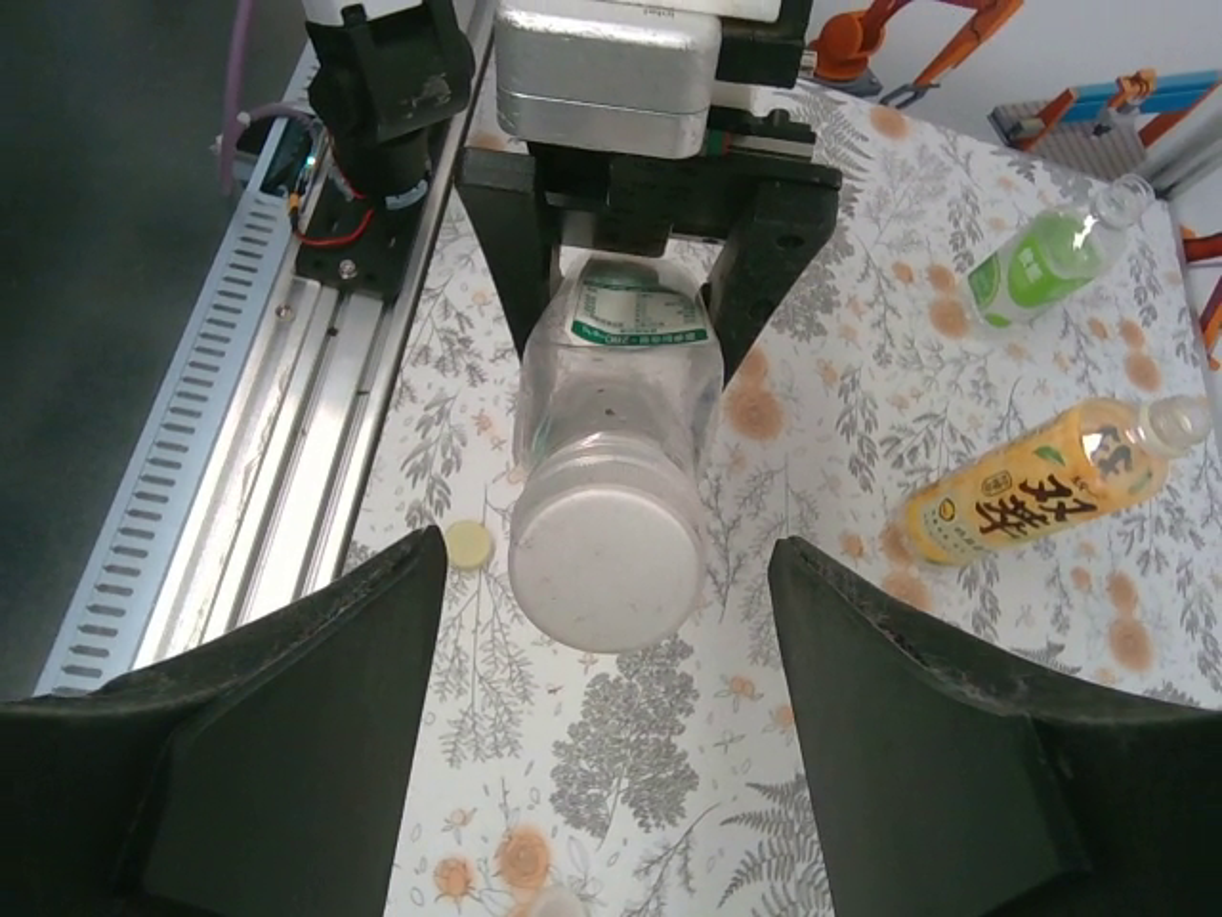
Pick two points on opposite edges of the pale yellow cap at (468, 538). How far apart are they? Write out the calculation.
True span ~ 3.1 cm
Opposite edges: (468, 520), (468, 570)
Span in pixels = 570 - 520 = 50 px
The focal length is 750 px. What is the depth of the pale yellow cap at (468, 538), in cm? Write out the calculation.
Distance = focal length * true span / span in pixels = 750 * 3.1 / 50 = 46.5 cm
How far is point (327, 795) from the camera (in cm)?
9.0
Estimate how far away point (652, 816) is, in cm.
44.0
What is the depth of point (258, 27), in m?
0.576
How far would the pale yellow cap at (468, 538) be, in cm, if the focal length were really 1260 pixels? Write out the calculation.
Distance = focal length * true span / span in pixels = 1260 * 3.1 / 50 = 78.1 cm
